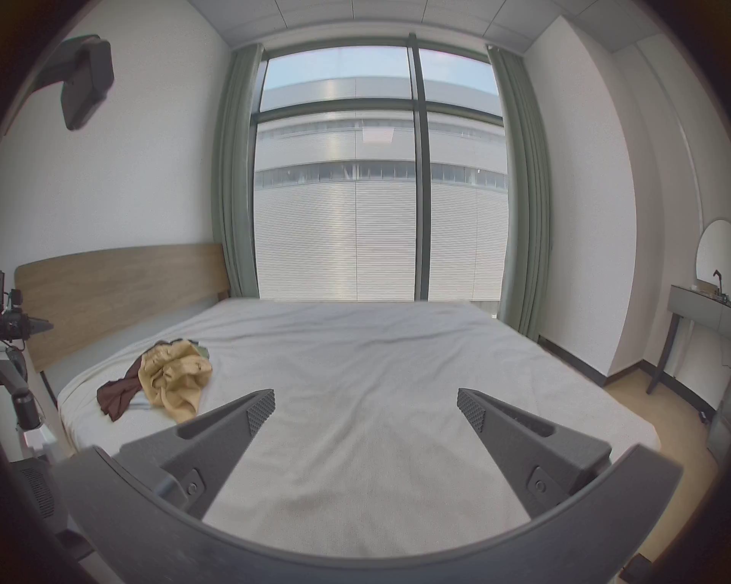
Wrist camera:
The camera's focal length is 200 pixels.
* **the surface at <214, 157> z distance from camera:** 1.2 meters.
* **camera depth of the surface at <359, 441>:** 0.4 meters.
* **depth at the surface at <470, 127>:** 1.2 meters.
